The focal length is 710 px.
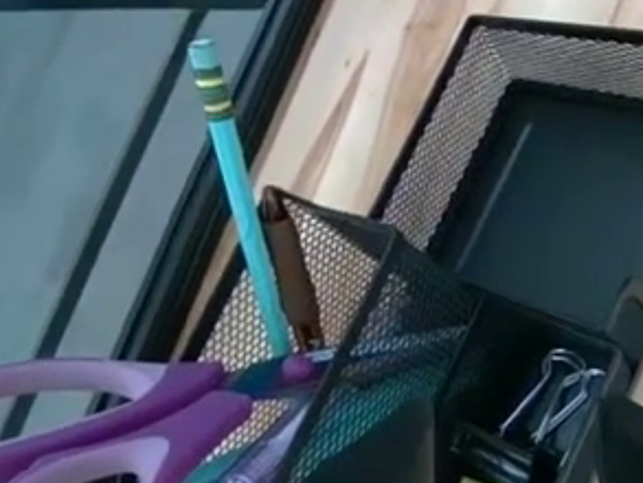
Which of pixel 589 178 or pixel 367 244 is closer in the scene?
pixel 367 244

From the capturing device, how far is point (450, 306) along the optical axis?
9.02 inches

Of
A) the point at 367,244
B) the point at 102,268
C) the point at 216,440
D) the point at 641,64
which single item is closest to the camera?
the point at 216,440

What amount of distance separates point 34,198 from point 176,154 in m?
0.553

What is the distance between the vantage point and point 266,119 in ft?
1.293

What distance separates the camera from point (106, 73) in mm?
2289

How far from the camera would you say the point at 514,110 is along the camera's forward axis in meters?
0.302

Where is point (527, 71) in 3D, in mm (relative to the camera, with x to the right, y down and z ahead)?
(85, -70, 289)

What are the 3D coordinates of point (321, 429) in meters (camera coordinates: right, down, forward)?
(0.000, 0.052, 0.197)

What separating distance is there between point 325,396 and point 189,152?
1.778m

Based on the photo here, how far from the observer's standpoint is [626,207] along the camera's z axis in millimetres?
256

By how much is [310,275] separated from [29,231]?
2122mm

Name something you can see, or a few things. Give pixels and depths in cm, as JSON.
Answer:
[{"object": "black organizer", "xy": [593, 159], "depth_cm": 27.3}, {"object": "teal pencil", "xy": [235, 185], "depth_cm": 21.2}]

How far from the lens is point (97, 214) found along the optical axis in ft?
6.702

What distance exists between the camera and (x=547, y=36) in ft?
0.834

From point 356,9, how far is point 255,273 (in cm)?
21.9

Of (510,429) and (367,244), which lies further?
(510,429)

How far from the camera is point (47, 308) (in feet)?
6.600
